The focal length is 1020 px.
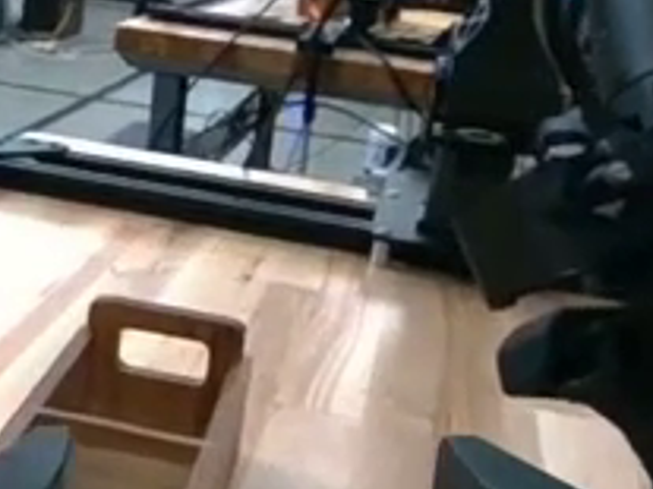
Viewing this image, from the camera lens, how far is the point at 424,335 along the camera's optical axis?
2.059ft

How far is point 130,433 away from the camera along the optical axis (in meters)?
0.38

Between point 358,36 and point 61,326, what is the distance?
1.33m

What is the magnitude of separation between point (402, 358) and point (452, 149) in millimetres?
211

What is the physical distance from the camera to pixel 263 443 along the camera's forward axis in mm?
473

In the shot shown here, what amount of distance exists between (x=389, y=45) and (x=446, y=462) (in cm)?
173.0

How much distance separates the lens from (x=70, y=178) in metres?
0.79

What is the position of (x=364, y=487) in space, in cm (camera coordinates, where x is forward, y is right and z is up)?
(45.1, 1.5, -10.7)

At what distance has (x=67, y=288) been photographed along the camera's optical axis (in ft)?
2.01

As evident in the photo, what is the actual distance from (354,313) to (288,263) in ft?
0.28

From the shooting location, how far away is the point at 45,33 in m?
5.21

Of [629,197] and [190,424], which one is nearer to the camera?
[629,197]

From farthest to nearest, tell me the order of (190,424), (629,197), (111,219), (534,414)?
1. (111,219)
2. (534,414)
3. (190,424)
4. (629,197)

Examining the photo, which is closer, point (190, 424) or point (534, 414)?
point (190, 424)

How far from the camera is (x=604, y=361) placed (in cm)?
35.8

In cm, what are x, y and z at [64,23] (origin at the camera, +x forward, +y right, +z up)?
(504.2, -131.4, 110.1)

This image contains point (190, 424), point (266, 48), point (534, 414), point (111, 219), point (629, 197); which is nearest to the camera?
point (629, 197)

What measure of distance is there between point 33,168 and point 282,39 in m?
1.02

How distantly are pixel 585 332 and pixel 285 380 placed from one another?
8.31 inches

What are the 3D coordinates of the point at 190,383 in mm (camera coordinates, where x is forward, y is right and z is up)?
(456, -62, -63)

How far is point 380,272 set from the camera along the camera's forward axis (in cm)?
73.1

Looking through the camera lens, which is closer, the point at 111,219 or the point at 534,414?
the point at 534,414

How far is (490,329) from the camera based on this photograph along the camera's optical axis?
2.156 feet
